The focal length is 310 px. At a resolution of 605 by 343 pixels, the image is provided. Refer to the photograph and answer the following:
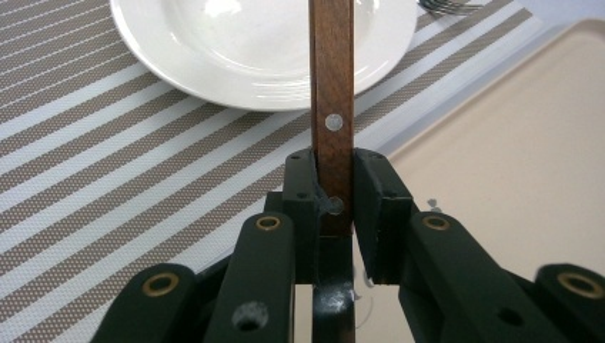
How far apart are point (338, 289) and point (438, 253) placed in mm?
40

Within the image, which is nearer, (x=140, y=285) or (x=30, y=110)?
(x=140, y=285)

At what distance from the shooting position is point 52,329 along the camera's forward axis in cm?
16.1

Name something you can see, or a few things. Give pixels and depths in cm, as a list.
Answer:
- round white plate (257, 49): 23.1 cm
- striped placemat (107, 177): 19.2 cm

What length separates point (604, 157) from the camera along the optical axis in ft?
0.76

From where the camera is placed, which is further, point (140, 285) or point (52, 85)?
point (52, 85)

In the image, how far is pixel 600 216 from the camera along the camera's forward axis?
0.21 meters

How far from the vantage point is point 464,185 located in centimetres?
21.3

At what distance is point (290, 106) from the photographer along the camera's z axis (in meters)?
0.18

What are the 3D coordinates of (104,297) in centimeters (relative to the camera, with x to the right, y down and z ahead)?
(-10.8, 6.9, 16.9)

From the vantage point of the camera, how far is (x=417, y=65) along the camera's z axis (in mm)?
250

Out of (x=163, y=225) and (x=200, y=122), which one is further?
(x=200, y=122)

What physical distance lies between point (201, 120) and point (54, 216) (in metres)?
0.10

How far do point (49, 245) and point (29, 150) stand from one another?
0.06 meters

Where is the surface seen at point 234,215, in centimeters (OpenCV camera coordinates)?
(-4.2, 2.7, 19.2)

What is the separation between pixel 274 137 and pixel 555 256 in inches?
7.95

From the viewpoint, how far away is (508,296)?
0.05 metres

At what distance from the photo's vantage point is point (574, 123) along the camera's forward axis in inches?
9.51
